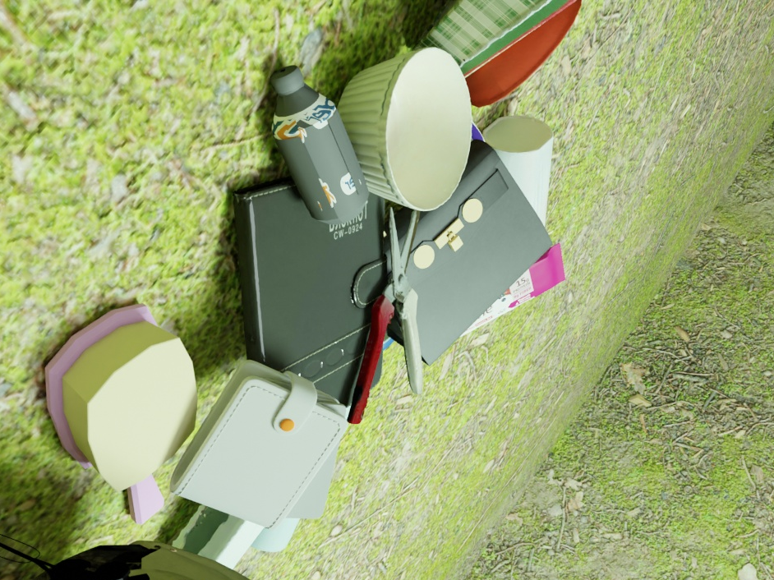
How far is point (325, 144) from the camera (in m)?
0.487
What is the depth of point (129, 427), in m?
0.517
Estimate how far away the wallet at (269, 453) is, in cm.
55.2
